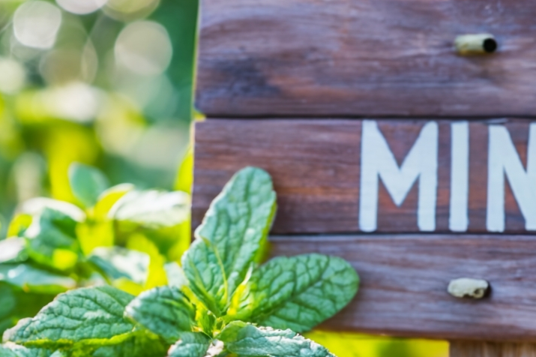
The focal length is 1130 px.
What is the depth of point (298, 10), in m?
0.442
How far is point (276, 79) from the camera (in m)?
0.442
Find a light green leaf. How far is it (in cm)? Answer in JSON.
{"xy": [230, 238], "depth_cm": 41.4}
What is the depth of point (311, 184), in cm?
43.8
